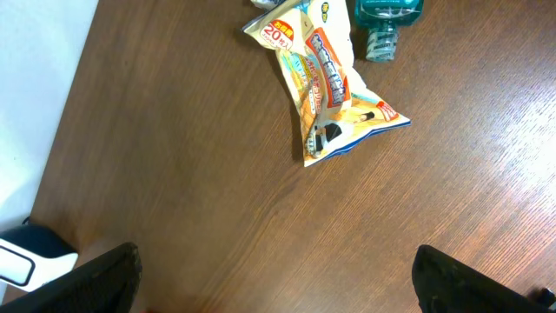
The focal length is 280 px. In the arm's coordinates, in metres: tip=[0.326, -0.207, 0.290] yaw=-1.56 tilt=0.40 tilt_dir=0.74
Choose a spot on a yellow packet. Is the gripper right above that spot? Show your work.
Yellow packet: pixel (301, 29)
Spot straight below the gripper: (337, 154)
Offset right in the image ~ -0.037 m
Offset up in the image ~ 0.142 m
Image right, in the arm's axes = (cos(yaw), sin(yaw)) = (cos(-1.56), sin(-1.56)) = (0.011, -1.000)
Image up, in the arm's axes = (-sin(yaw), cos(yaw)) = (1.000, 0.011)
Move = offset right * image right + offset up * image up = -0.037 * (0.011, -1.000) + 0.142 * (1.000, 0.011) = (0.142, 0.039) m
Goal = tip + move = (0.326, -0.207) + (0.142, 0.039) = (0.468, -0.168) m
Distance to move = sqrt(0.142**2 + 0.039**2) = 0.147 m
Lined up (within 0.02 m)? 0.147 >= 0.02, so no
